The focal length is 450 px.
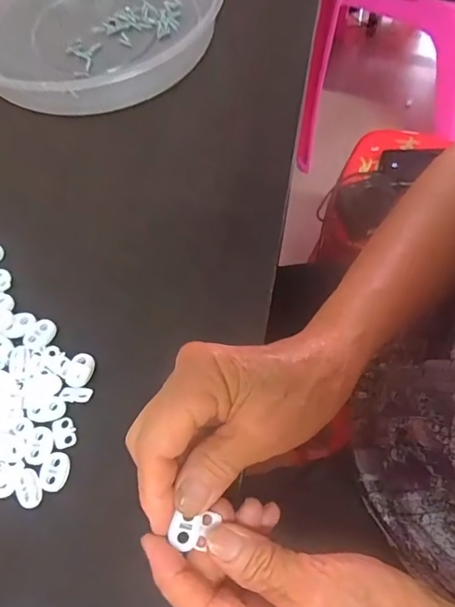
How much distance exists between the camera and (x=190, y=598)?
175mm

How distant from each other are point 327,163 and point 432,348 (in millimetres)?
1075

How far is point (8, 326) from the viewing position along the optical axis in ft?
1.02

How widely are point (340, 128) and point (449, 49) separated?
32.8cm

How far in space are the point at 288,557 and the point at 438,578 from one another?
0.655 ft

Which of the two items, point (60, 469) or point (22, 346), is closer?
point (60, 469)

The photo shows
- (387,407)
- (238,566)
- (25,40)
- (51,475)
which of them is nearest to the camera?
(238,566)

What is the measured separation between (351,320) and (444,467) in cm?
13.4

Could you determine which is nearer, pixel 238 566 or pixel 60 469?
pixel 238 566

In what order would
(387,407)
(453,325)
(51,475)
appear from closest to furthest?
1. (51,475)
2. (453,325)
3. (387,407)

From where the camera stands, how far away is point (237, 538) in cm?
20.0

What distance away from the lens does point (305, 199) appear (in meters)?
1.30

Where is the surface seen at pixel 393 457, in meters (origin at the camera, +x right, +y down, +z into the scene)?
(0.128, 0.119, 0.326)

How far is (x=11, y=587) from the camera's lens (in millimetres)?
234

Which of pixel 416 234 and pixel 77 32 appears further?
pixel 77 32

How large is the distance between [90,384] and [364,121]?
1.39m

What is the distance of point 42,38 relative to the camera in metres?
0.46

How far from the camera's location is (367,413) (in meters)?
0.36

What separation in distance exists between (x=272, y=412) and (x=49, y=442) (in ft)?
0.51

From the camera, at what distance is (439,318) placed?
12.28 inches

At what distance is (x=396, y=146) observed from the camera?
80.6 cm

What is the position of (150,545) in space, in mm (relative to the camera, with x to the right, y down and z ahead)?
(-35, 110, 195)

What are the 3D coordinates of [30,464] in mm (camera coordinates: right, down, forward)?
(-114, 95, 264)
